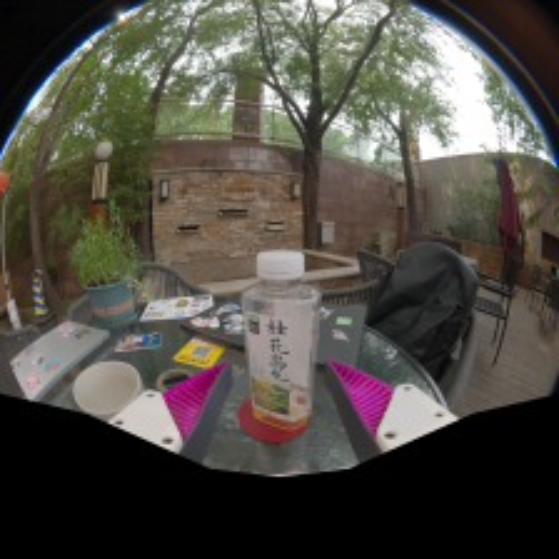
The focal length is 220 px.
Prompt: How far away from the viewer does the point at column 290, row 462 sit in m? Format: JSON
Response: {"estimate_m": 0.161}

Prompt: Locate a dark chair with one point. Format: JSON
Response: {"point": [425, 300]}

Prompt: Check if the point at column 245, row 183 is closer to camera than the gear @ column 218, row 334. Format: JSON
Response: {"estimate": null}

